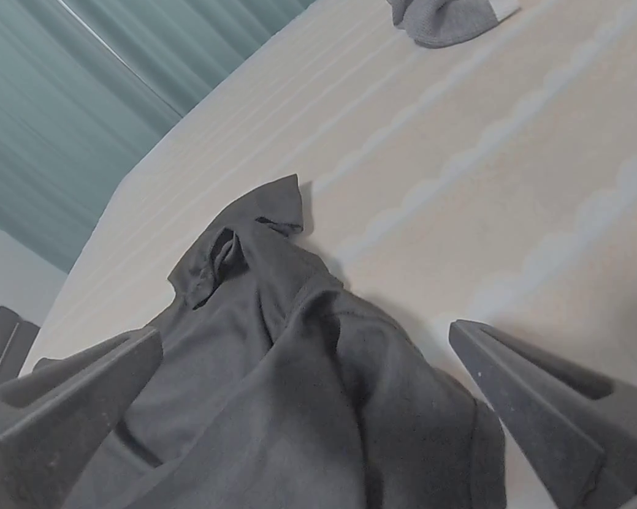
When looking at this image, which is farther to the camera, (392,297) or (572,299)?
(392,297)

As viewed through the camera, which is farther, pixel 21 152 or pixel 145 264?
pixel 21 152

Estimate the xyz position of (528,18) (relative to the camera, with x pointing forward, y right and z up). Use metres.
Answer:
(0.179, 0.174, 0.175)

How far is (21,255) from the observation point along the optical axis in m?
1.751

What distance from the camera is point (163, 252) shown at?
1.284 feet

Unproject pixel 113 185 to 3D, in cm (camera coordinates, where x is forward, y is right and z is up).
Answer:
(155.8, -116.0, 33.8)

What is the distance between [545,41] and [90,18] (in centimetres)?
163.4

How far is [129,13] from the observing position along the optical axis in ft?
3.118

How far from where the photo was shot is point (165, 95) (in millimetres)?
1257

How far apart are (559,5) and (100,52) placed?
1633 millimetres

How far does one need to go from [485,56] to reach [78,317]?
703 millimetres

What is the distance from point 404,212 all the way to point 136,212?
657 millimetres

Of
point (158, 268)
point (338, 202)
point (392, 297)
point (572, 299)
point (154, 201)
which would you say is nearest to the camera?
point (572, 299)

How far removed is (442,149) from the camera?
0.607 ft

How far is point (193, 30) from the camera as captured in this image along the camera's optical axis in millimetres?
1070

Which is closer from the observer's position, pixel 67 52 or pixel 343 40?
pixel 343 40

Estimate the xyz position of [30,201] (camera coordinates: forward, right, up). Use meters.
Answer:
(1.533, -1.816, 0.223)

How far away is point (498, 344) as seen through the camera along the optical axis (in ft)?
0.269

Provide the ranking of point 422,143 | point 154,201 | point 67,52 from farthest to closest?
point 67,52 → point 154,201 → point 422,143

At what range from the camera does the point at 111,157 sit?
143.1 centimetres

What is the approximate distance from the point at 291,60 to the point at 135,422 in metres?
0.604

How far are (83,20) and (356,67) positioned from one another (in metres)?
1.460

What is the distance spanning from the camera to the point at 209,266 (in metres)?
0.234
